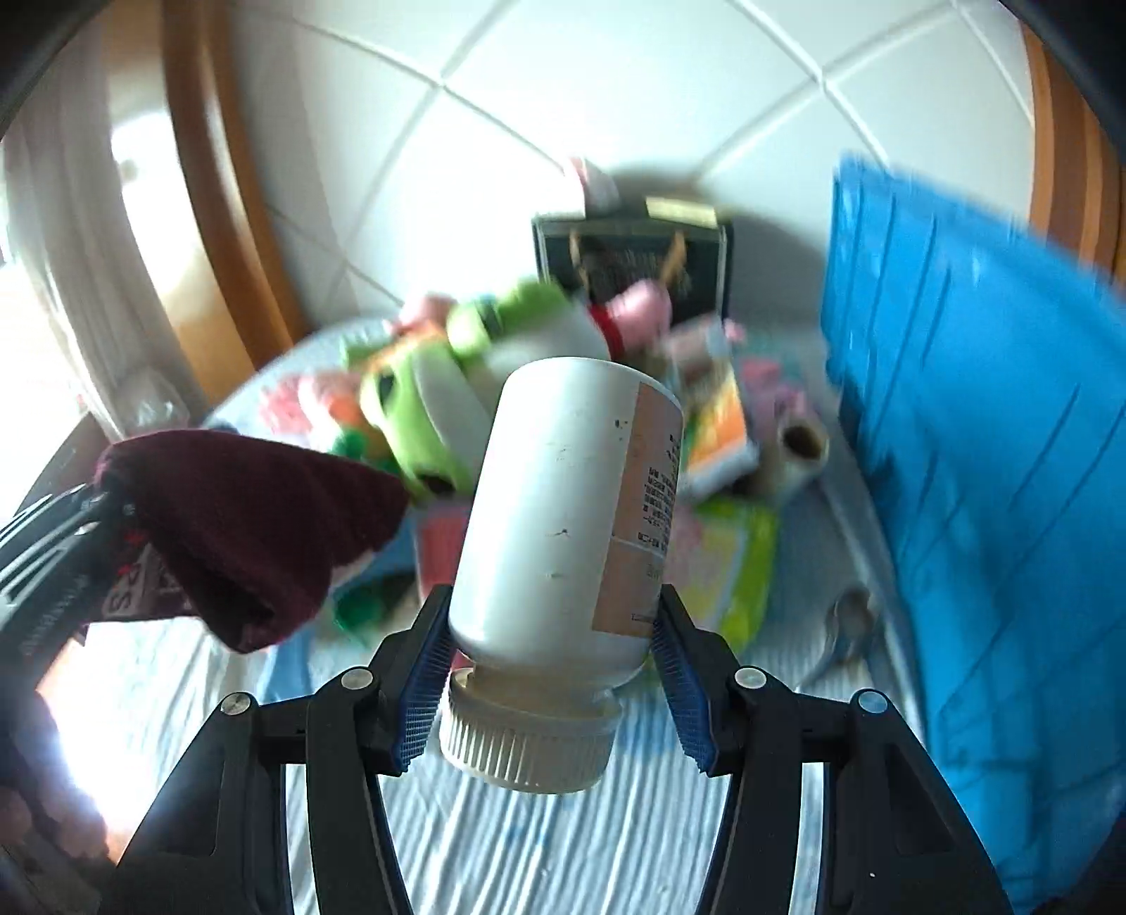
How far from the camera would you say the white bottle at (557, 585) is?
8.7 cm.
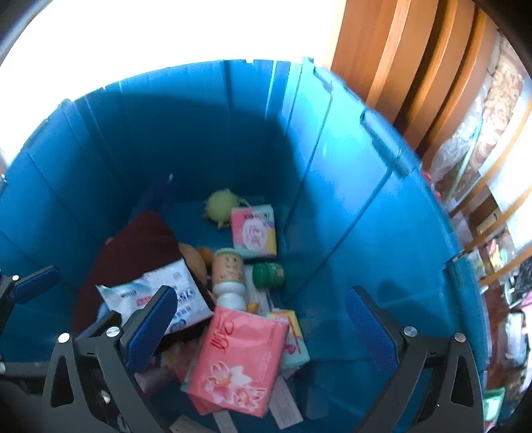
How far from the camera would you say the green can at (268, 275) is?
29.6 cm.
